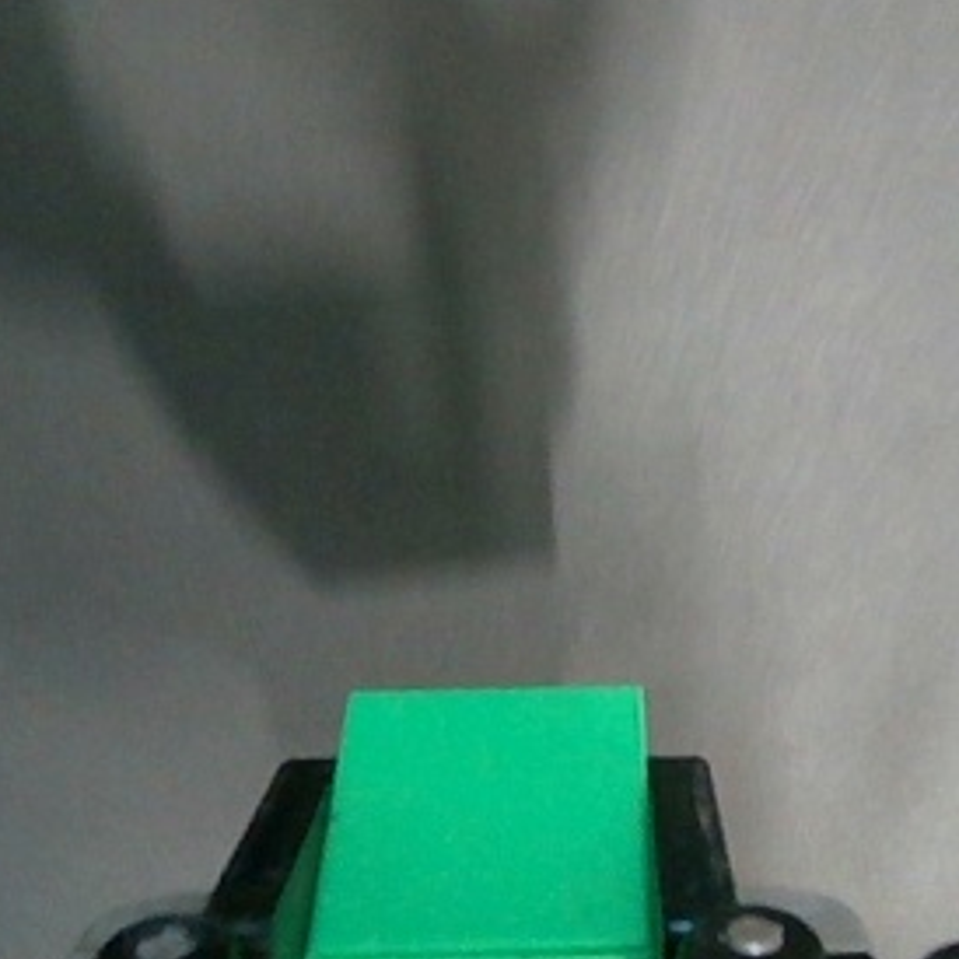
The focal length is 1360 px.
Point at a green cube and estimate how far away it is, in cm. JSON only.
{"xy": [481, 953], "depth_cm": 12.9}
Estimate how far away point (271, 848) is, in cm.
13.9
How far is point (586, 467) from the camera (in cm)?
18.8
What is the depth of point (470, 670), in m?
0.209
